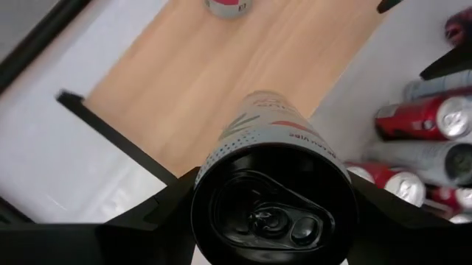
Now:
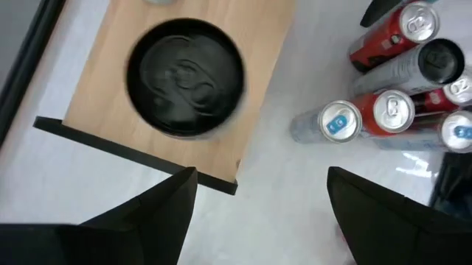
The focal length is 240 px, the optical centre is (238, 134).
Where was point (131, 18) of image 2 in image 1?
[188, 20]
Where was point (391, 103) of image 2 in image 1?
[404, 185]
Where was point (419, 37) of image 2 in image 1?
[450, 131]
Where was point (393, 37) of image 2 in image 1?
[426, 122]
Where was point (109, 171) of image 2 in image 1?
[106, 150]
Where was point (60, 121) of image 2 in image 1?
[83, 99]
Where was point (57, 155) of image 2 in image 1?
[59, 117]
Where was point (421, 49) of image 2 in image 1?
[451, 147]
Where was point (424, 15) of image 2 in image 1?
[462, 113]
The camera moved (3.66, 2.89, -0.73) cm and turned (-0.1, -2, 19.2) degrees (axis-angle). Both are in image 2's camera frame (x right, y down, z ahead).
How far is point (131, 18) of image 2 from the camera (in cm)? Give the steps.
In image 1: (188, 20)
Lens distortion: small
With the camera's turn undone = (188, 20) rotated by (0.1, 2, -19.2) degrees = (162, 42)
Shift in x = 162 − 131 = 31 px
Pixels from centre = 162 − 238 = -76 px
Depth = (focal length × move right − pixels from centre × move ahead) ÷ shift = (240 × 3.66 − (-76) × (-0.73)) ÷ 31 = (878.4 − 55.48) ÷ 31 = 822.92 ÷ 31 = 26.5 cm
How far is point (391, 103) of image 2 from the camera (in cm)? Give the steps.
In image 1: (404, 185)
Lens distortion: small
With the camera's turn undone = (404, 185) rotated by (0.1, 2, -19.2) degrees = (424, 126)
Shift in x = 424 − 391 = 33 px
Pixels from centre = 424 − 238 = 186 px
Depth = (focal length × move right − pixels from centre × move ahead) ÷ shift = (240 × 3.66 − 186 × (-0.73)) ÷ 33 = (878.4 − (-135.78)) ÷ 33 = 1014.18 ÷ 33 = 30.7 cm
